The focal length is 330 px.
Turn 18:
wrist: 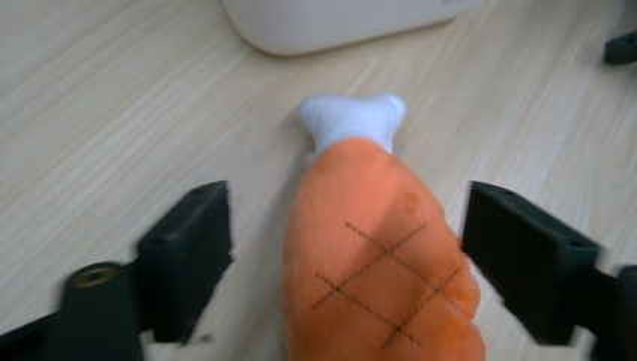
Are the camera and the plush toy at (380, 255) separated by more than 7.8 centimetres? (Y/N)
Y.
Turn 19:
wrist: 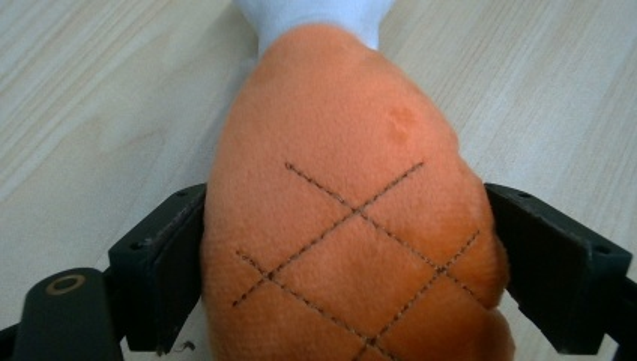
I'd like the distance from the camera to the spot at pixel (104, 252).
10.9 centimetres.
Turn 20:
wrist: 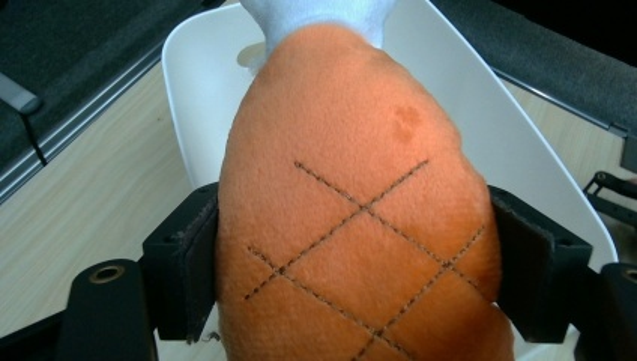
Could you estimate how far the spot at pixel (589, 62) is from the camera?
124.7 centimetres.
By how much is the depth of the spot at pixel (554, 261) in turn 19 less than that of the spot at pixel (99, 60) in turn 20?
113.0 centimetres.
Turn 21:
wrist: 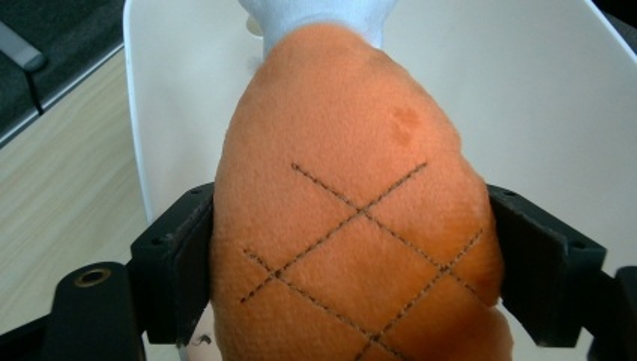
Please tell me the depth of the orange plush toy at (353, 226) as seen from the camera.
6.8 centimetres.
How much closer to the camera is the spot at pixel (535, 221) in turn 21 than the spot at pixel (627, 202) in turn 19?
5.2 centimetres.
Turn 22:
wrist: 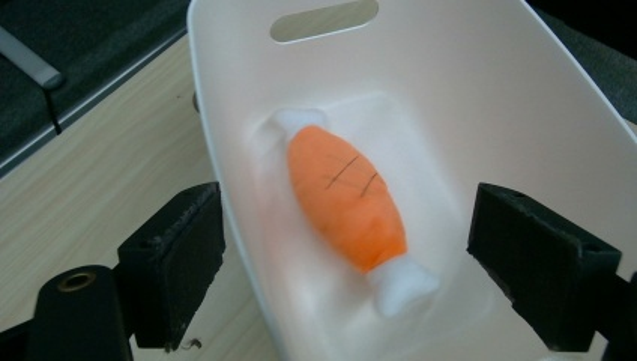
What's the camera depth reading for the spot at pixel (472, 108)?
25.5 centimetres.
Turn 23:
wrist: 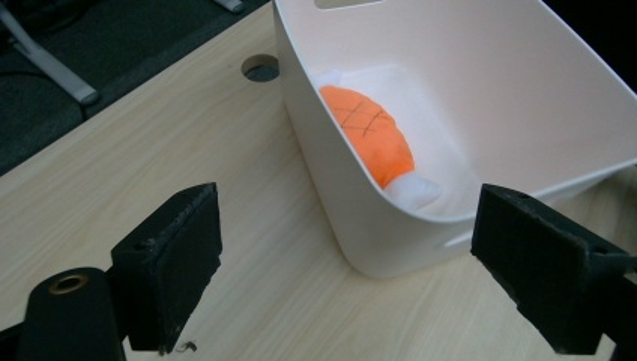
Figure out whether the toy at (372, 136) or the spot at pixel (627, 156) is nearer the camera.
The spot at pixel (627, 156).
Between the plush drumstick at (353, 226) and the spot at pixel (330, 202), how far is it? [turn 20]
0.7 centimetres.
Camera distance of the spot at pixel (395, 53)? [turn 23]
38.4 centimetres.
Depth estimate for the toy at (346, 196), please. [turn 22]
23.4 centimetres.
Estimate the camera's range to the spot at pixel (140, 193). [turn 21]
25.3 centimetres.
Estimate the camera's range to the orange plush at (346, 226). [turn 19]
6.7 centimetres.
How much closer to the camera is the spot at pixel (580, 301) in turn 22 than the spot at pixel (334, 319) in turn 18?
4.4 centimetres.
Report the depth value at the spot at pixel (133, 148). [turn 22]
29.9 centimetres.
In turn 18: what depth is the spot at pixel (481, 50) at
21.6 centimetres.
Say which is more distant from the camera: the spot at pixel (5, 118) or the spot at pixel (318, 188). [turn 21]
The spot at pixel (5, 118).
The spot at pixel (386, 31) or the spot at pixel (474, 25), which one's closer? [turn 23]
The spot at pixel (474, 25).
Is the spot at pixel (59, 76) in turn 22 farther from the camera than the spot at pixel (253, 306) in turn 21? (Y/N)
Y.
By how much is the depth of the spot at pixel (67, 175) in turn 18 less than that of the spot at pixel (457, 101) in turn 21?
6.9 centimetres.
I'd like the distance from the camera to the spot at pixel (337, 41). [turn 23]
34.8 centimetres.
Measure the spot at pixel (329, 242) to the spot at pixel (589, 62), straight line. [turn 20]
164.2 centimetres.
